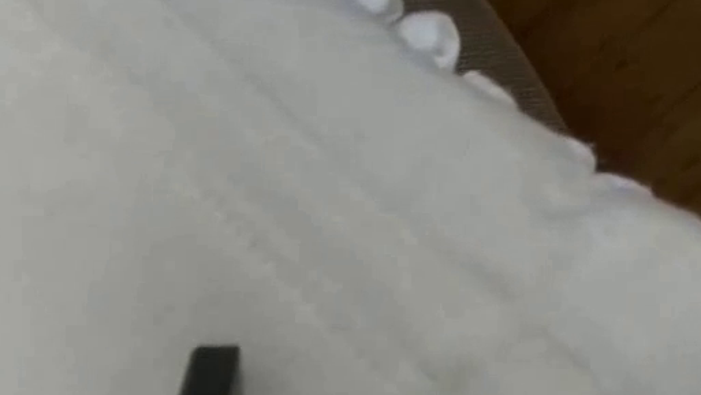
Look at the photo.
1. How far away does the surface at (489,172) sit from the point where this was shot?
The camera is 177 millimetres from the surface at (489,172).
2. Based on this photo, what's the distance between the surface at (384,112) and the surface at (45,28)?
Close to 62 millimetres.
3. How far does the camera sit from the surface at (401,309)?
Looks like 165 millimetres.
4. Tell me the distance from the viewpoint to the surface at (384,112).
Estimated at 178 millimetres.
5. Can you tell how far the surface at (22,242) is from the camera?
The surface at (22,242) sits about 171 millimetres away.
